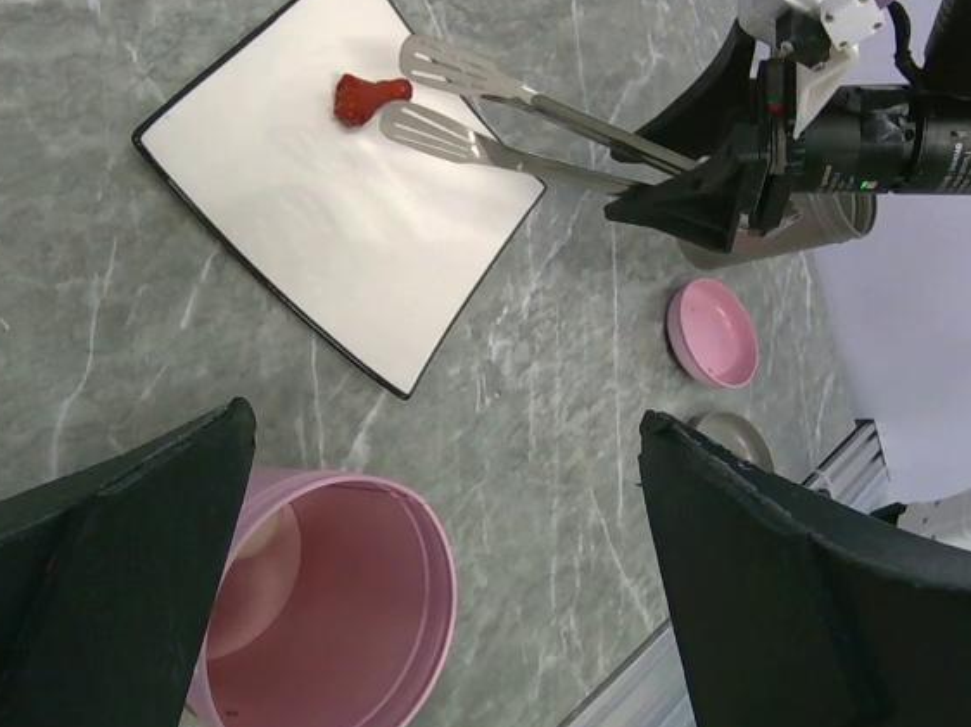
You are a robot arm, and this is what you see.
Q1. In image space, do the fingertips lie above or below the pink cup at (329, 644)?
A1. above

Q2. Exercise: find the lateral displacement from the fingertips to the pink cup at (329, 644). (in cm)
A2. left: 6.3

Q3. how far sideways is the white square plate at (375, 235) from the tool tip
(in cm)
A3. left: 6.0

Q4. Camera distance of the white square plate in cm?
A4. 44.2

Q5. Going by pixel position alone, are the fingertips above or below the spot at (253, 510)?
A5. above

